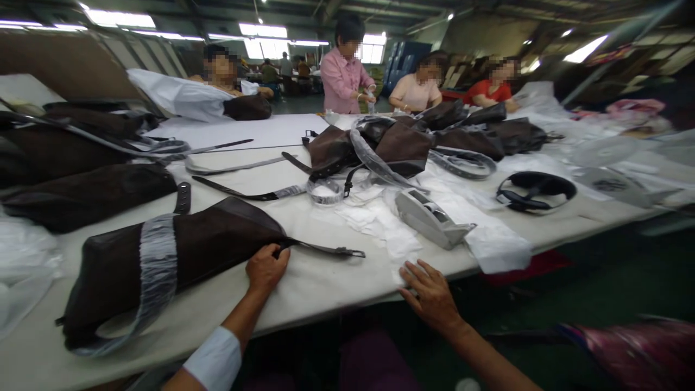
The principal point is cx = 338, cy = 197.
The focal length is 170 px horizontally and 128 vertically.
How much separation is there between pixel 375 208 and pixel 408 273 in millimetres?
246

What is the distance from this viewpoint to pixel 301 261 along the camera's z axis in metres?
0.390

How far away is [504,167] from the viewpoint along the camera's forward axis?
0.830 metres

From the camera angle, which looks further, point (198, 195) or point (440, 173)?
point (440, 173)

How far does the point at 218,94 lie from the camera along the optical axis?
3.411 ft

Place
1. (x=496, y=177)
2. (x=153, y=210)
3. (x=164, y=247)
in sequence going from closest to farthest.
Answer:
(x=164, y=247) → (x=153, y=210) → (x=496, y=177)

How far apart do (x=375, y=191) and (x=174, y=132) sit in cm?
135.7

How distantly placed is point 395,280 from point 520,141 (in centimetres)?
110.3

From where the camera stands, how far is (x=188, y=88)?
3.068 ft

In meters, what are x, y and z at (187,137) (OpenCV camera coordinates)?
(-0.960, -0.506, 1.081)

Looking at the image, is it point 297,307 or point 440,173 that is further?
point 440,173

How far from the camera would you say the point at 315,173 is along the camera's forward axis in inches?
25.06

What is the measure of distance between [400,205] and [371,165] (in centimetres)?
20.4

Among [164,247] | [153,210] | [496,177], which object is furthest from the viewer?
[496,177]

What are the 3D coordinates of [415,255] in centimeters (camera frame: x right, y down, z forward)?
(19.1, 18.9, 41.7)

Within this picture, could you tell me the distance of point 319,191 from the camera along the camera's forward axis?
24.37 inches

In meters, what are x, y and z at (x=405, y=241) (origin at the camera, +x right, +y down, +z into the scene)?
(0.179, 0.153, 0.450)

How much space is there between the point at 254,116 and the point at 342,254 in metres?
1.401

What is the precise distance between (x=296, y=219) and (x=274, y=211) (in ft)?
0.266

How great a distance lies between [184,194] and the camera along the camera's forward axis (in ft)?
1.957

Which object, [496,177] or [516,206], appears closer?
[516,206]

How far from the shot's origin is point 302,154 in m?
0.848

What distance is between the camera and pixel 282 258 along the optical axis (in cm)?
37.0
